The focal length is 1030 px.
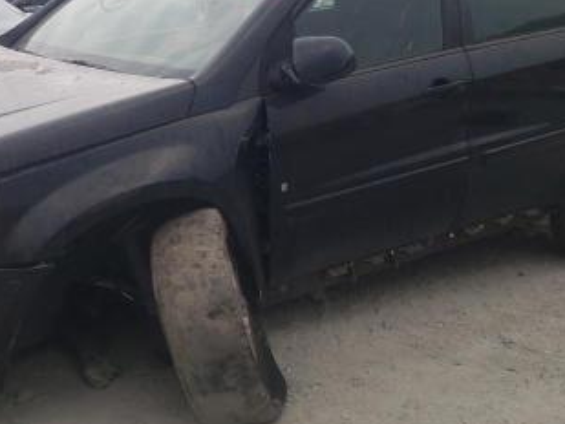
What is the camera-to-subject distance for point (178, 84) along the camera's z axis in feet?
12.4

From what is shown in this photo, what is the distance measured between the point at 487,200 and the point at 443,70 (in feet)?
2.30

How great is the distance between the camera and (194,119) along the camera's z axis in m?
3.75

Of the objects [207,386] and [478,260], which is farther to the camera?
[478,260]

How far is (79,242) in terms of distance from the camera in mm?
3544

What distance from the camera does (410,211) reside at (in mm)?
4494

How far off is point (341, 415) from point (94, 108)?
4.82 feet

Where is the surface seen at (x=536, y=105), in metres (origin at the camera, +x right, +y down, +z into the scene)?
(1.21, -0.51, 4.98)

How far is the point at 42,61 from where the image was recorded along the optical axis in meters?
4.37

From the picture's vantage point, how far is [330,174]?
4141 millimetres

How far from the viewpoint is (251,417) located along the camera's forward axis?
372cm

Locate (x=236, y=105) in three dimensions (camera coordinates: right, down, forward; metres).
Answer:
(-0.17, -0.40, 3.87)

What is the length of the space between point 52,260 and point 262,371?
87 centimetres

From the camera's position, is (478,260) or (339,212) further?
(478,260)

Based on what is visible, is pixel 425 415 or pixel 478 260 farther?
pixel 478 260

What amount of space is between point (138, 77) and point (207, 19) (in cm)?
44

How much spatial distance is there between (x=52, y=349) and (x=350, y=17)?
6.11 feet

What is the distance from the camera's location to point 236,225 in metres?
3.86

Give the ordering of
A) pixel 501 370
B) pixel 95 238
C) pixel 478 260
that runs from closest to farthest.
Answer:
pixel 95 238
pixel 501 370
pixel 478 260

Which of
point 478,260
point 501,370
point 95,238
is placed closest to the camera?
point 95,238

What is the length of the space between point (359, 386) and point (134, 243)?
1.09 meters

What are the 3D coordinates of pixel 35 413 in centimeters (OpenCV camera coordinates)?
(-90, 74, 377)

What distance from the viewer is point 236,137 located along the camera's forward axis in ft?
12.6
